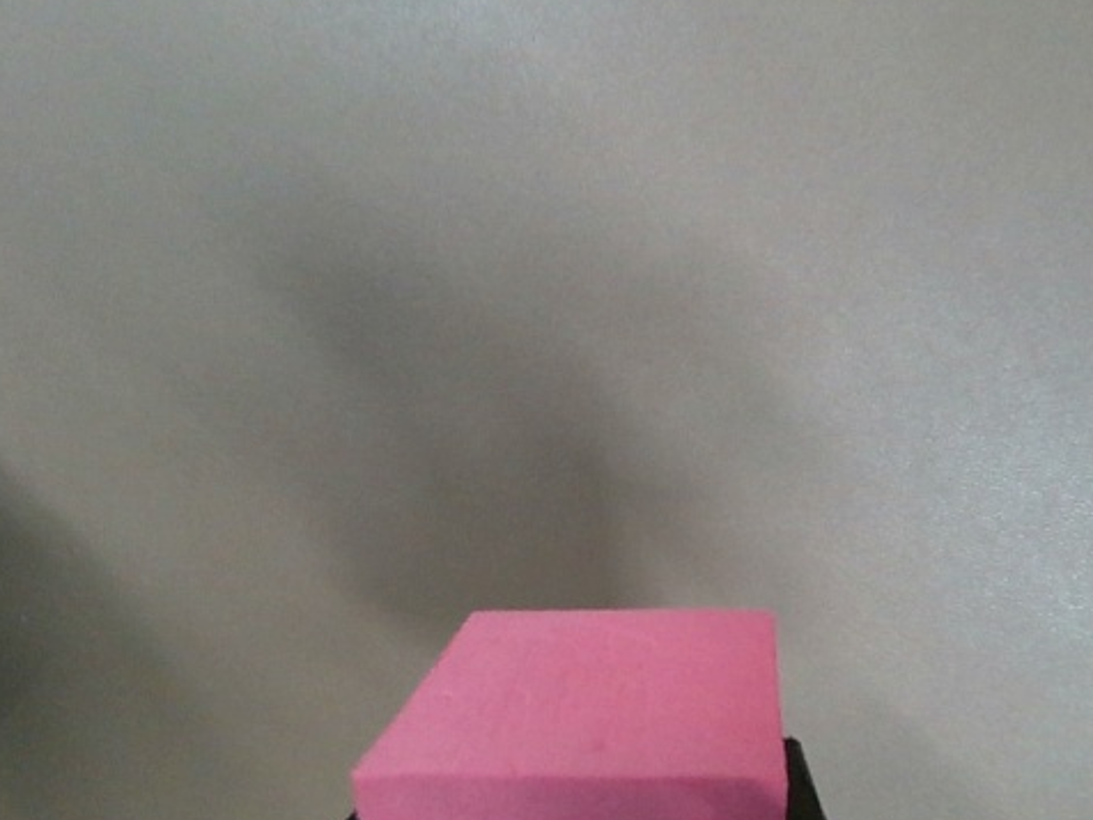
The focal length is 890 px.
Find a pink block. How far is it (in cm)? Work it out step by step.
Location: (570, 798)
Opposite edges: (357, 805), (784, 805)
Size in the image = 784 − 357 = 427 px
True size ≈ 5.6 cm
Depth = focal length × true size / size in the image = 890 × 5.6 / 427 = 11.7 cm
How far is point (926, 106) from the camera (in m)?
0.242
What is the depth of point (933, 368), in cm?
24.9
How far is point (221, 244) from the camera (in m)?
0.269
